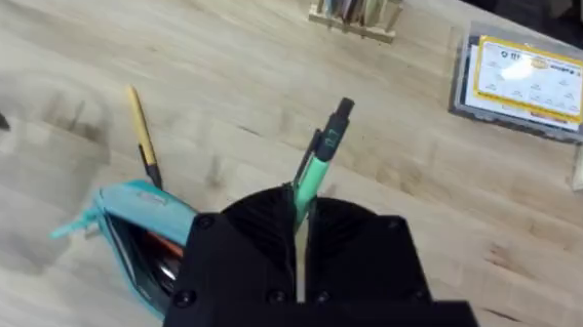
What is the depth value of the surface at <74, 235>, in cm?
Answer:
45.9 cm or so.
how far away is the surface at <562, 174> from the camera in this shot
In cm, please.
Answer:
Its depth is about 52.6 cm.
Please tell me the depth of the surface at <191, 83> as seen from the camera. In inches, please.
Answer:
The depth is 20.1 in.
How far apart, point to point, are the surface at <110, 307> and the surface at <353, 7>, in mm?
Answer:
481 mm
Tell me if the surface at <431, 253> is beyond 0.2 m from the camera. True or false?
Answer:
True.
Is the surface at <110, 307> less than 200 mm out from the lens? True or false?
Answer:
False.
